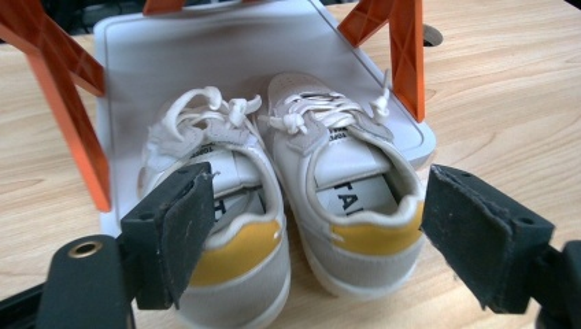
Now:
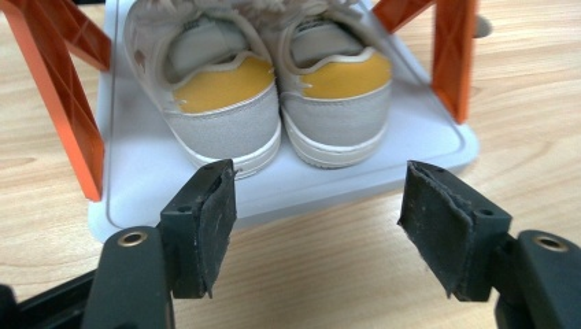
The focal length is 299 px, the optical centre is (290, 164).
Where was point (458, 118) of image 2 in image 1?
[417, 118]
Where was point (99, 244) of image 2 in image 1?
hidden
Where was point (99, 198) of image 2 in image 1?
[109, 208]
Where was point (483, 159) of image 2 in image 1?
[440, 151]
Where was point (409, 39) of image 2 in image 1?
[371, 51]
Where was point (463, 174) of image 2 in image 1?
[426, 165]
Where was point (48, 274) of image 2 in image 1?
hidden
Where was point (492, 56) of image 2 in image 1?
[444, 62]
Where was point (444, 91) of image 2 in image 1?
[404, 95]
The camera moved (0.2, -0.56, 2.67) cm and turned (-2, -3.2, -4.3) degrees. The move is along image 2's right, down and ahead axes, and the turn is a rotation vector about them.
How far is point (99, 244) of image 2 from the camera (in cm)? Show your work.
In image 1: hidden, so can't triangulate
Depth by eye ~ 16.0 cm
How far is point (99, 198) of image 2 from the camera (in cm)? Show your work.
In image 1: (109, 208)
Lens distortion: small
Corrected for the turn = (109, 208) rotated by (2, 3.2, 4.3) degrees = (129, 184)
Parallax in x = 129 - 99 = 30 px
Pixels from centre = 129 - 290 = -161 px
Depth = (focal length * move right - pixels from centre * move ahead) / parallax = (299 * 0.2 - (-161) * 2.67) / 30 = (59.8 - (-429.87)) / 30 = 489.67 / 30 = 16.3 cm
